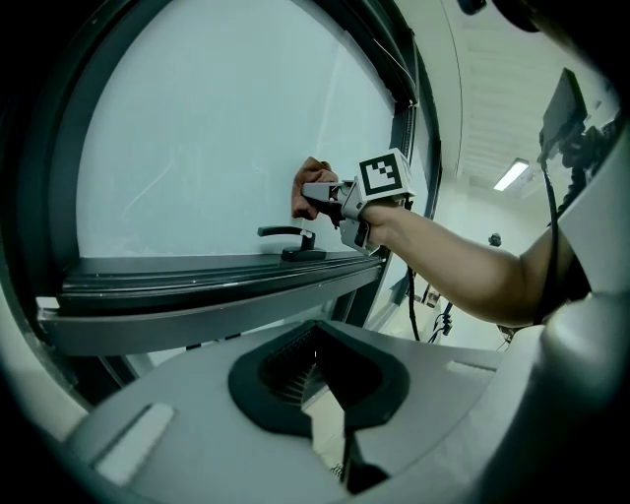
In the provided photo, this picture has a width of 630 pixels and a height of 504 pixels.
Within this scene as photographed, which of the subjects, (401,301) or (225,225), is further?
(401,301)

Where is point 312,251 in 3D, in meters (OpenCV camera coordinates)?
(-0.007, 0.004, 0.324)

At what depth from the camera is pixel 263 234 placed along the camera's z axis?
0.240m

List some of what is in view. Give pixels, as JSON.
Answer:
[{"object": "black window handle", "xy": [275, 230]}]

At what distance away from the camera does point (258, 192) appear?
0.251 metres

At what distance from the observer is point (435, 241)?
6.84 inches

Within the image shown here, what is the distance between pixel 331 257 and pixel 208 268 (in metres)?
0.290

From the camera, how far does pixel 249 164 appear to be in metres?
0.223

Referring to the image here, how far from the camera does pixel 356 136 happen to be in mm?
385

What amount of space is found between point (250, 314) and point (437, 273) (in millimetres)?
300

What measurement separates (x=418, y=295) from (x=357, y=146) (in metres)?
3.725

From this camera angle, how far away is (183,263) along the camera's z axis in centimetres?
17.3

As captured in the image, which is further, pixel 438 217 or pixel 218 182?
pixel 438 217

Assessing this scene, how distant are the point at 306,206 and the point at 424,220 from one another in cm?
20.9

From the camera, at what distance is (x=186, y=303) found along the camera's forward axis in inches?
5.84

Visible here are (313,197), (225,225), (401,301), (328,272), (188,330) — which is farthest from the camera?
(401,301)

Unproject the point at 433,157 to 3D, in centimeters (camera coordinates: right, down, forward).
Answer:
(169.5, -132.6, 160.5)

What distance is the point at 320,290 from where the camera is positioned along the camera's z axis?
0.356 metres
